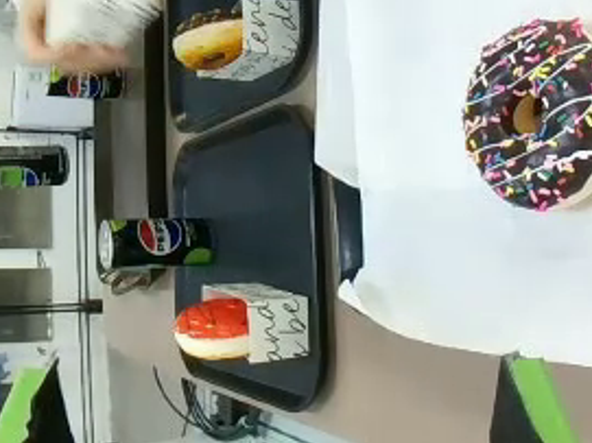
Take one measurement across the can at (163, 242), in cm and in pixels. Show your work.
Real span ≈ 11.1 cm
Endpoints: (98, 247), (211, 240)
Apparent span = sqrt((211 - 98)^2 + (247 - 240)^2) = 113 px
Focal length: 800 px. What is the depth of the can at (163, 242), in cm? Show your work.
Distance = focal length * real span / apparent span = 800 * 11.1 / 113 = 78.6 cm
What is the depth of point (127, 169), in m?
1.013
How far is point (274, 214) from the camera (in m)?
0.660
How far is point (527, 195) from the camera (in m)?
0.354
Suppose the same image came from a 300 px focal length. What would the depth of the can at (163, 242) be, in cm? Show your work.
Distance = focal length * real span / apparent span = 300 * 11.1 / 113 = 29.5 cm
